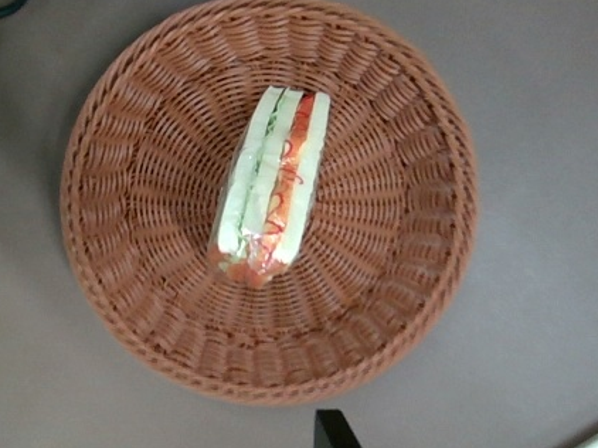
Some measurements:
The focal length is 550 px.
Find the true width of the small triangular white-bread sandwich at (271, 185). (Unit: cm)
5.3 centimeters or so.
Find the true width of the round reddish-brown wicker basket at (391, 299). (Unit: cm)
29.0 centimeters or so.
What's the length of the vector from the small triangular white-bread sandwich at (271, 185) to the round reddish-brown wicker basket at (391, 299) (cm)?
approx 15.0 centimeters
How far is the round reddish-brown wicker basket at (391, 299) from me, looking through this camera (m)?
I'd estimate 0.420 meters.
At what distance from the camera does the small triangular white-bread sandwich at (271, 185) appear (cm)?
Somewhere near 34.0 centimeters.
